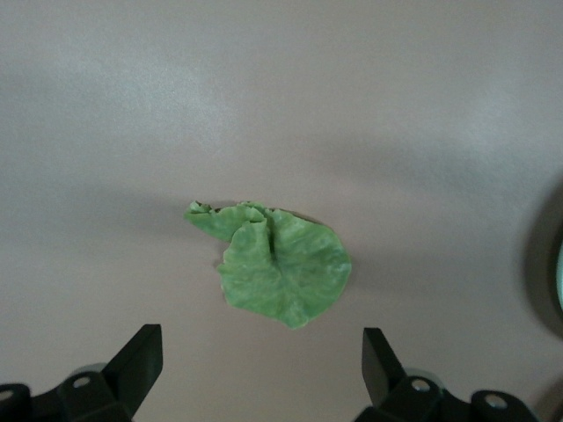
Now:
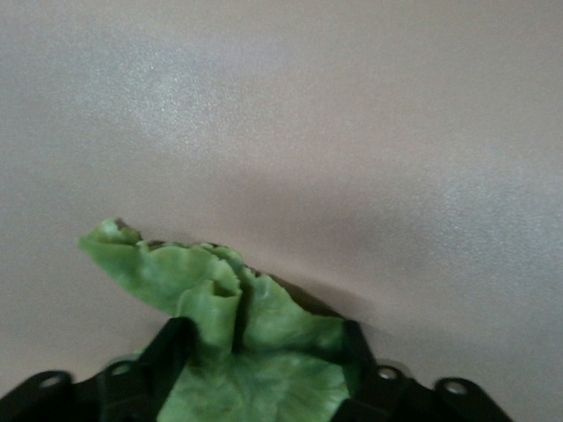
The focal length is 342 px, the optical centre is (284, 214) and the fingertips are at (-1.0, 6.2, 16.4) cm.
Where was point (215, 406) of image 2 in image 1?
[267, 281]
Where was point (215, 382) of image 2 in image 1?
[265, 267]
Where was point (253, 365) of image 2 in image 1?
[282, 257]
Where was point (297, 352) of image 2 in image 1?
[305, 245]
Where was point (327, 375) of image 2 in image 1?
[323, 255]
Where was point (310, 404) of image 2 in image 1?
[316, 272]
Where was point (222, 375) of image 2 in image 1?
[268, 263]
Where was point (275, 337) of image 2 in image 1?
[290, 239]
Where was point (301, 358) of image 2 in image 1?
[308, 248]
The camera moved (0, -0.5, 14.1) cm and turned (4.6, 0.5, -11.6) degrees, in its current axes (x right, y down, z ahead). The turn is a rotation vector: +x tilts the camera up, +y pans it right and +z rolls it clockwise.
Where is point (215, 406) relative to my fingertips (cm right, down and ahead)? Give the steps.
In image 1: (267, 281)
Lens distortion: small
With the camera's turn undone = (267, 281) rotated by (-4.6, -0.5, 11.6) degrees = (247, 305)
Disparity in y = 305 - 406 = -101 px
Pixels from centre = 305 - 214 = 91 px
Depth = (focal length × move down - pixels from centre × move ahead) / disparity = (342 × (-0.5) - 91 × 14.1) / (-101) = (-171 - 1283.1) / (-101) = -1454.1 / (-101) = 14.4 cm
Right of the camera = (x - centre x) × depth / focal length = (215 - 284) × 14.4 / 342 = -2.9 cm
Down from the camera = (y - centre y) × depth / focal length = (406 - 214) × 14.4 / 342 = 8.1 cm
From the fingertips = (right, down, depth) - fingertips = (-2.9, 8.1, 14.4) - (-1.0, 6.2, 16.4) = (-1.9, 1.9, -2.0) cm
Would the fingertips close on that exact spot? maybe
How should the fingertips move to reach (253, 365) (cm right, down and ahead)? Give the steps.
In image 1: (282, 257)
Lens distortion: small
With the camera's turn undone = (282, 257) rotated by (-4.6, -0.5, 11.6) degrees = (267, 283)
Disparity in y = 283 - 365 = -82 px
Pixels from centre = 283 - 214 = 69 px
Depth = (focal length × move down - pixels from centre × move ahead) / disparity = (342 × (-0.5) - 69 × 14.1) / (-82) = (-171 - 972.9) / (-82) = -1143.9 / (-82) = 14.0 cm
Right of the camera = (x - centre x) × depth / focal length = (253 - 284) × 14.0 / 342 = -1.3 cm
Down from the camera = (y - centre y) × depth / focal length = (365 - 214) × 14.0 / 342 = 6.2 cm
From the fingertips = (right, down, depth) - fingertips = (-1.3, 6.2, 14.0) - (-1.0, 6.2, 16.4) = (-0.3, 0.0, -2.4) cm
Would the fingertips close on that exact spot? maybe
